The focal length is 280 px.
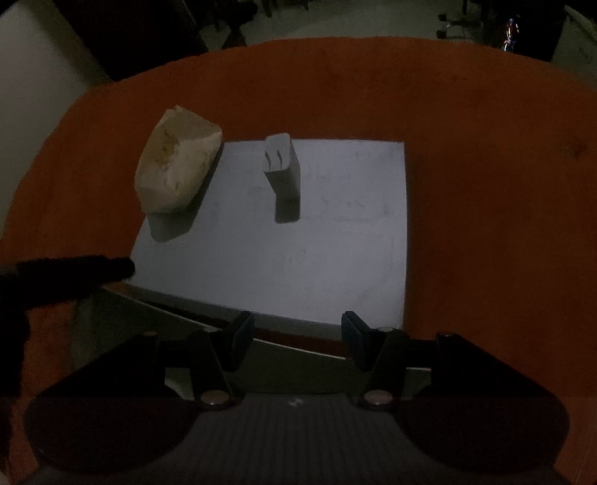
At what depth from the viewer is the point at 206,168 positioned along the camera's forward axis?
36.4 cm

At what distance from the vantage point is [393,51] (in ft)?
1.49

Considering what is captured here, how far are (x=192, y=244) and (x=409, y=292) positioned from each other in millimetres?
275

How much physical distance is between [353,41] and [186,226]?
21.35 inches

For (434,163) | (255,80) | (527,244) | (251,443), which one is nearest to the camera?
(251,443)

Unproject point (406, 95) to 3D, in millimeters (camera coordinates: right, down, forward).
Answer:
(177, -277, 398)

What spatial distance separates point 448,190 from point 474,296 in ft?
0.47

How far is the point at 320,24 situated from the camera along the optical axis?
187.5cm

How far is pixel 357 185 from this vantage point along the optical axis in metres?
0.33

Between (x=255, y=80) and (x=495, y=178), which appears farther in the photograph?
(x=255, y=80)

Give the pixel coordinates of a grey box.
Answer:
(298,354)

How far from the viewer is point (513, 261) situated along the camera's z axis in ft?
0.91

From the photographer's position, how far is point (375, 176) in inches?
13.00

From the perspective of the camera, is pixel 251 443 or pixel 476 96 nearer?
pixel 251 443

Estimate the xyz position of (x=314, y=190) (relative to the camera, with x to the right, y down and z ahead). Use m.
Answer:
(0.014, -0.082, 0.338)

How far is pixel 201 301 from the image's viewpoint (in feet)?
1.03

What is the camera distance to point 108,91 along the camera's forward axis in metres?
0.71

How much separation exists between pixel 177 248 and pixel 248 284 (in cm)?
11.9
